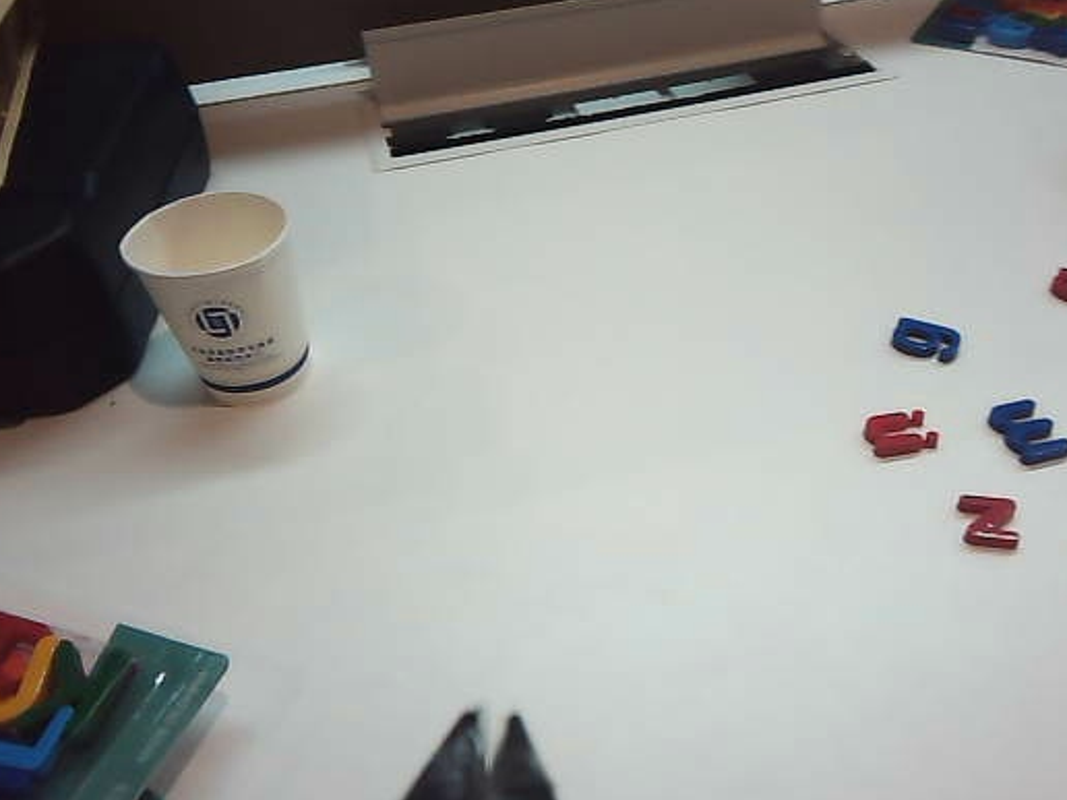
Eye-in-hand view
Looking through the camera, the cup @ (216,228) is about 45.6cm away.
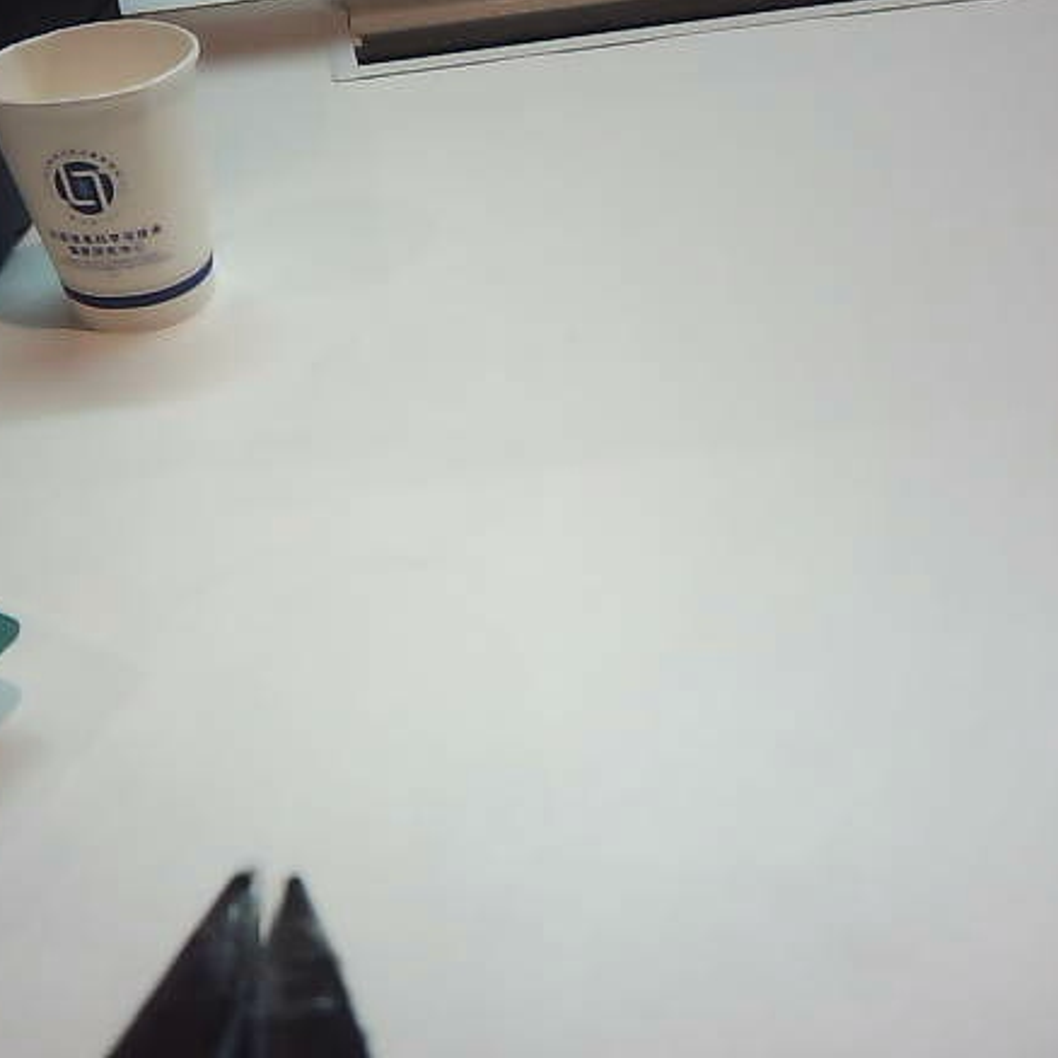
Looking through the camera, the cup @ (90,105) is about 32.7cm away.
